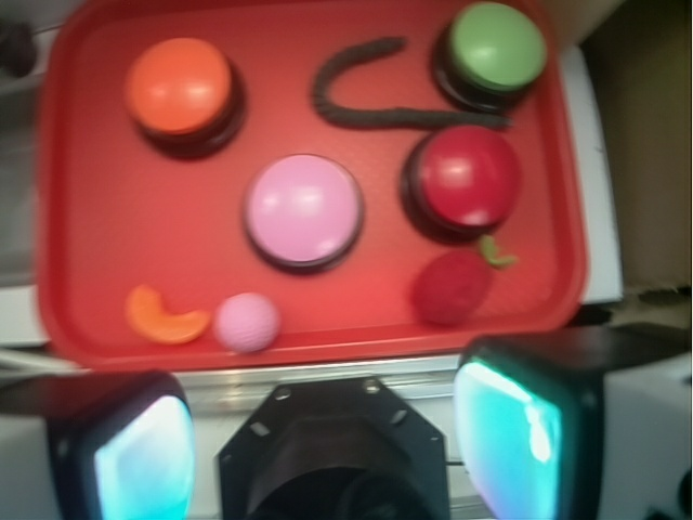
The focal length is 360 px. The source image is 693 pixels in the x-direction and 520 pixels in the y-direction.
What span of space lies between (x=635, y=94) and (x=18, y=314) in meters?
0.501

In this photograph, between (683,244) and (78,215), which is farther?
(78,215)

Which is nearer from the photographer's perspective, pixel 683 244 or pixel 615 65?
pixel 683 244

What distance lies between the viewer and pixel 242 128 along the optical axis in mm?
272

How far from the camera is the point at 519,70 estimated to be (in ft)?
0.807

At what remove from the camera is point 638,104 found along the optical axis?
244 millimetres

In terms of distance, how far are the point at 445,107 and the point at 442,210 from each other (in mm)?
96

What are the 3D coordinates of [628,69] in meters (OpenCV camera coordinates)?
(0.232, -0.152, 0.248)

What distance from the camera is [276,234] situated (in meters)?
0.237

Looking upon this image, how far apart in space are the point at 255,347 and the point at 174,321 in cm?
6.4

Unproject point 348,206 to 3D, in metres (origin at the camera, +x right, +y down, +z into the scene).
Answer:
(0.013, -0.039, 0.238)

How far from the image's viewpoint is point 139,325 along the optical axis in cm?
24.4

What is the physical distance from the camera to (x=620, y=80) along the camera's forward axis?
25.7 cm

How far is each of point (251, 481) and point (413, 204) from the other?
21.2cm

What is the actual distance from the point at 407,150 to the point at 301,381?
189 millimetres

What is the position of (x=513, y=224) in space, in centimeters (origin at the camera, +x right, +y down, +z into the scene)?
(14.4, -3.1, 27.3)

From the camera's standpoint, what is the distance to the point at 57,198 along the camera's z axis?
0.847 feet

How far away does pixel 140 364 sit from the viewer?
244 mm

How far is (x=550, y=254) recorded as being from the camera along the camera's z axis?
0.894ft

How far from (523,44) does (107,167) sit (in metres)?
0.324
